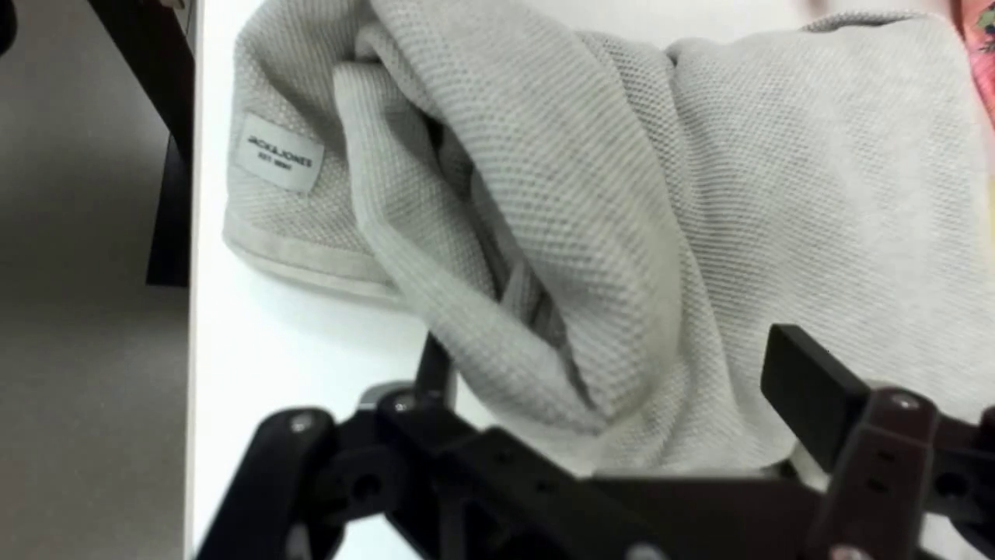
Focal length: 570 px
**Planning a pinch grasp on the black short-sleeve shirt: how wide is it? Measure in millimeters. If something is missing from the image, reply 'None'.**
None

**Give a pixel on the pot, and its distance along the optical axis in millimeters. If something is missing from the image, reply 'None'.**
None

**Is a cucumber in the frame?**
no

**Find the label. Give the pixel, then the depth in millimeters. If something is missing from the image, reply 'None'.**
column 280, row 153, 199 mm

